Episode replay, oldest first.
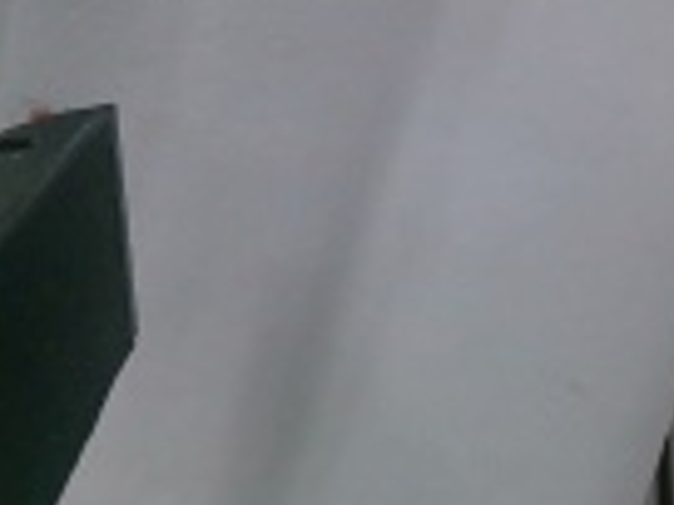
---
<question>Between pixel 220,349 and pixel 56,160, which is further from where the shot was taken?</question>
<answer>pixel 220,349</answer>
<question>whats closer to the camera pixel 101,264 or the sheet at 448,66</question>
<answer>pixel 101,264</answer>
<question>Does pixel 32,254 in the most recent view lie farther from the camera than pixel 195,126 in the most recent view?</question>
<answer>No</answer>
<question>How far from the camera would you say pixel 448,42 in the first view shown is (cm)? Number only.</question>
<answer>21.6</answer>
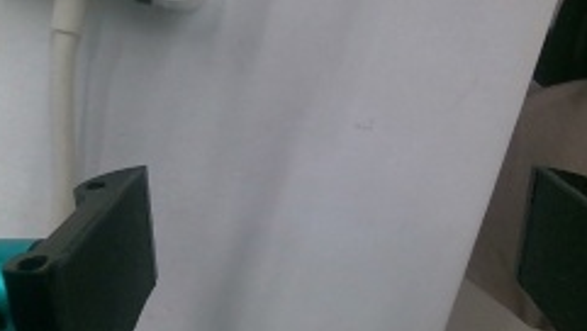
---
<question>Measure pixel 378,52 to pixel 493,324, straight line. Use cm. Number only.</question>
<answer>95.0</answer>
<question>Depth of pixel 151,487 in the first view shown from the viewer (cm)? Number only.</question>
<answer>24.8</answer>
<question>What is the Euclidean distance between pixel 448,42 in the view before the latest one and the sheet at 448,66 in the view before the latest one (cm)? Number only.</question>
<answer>0.5</answer>
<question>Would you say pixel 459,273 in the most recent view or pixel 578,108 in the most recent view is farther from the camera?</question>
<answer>pixel 578,108 in the most recent view</answer>
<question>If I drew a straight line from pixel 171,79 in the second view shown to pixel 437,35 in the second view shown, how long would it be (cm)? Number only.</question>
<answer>10.4</answer>
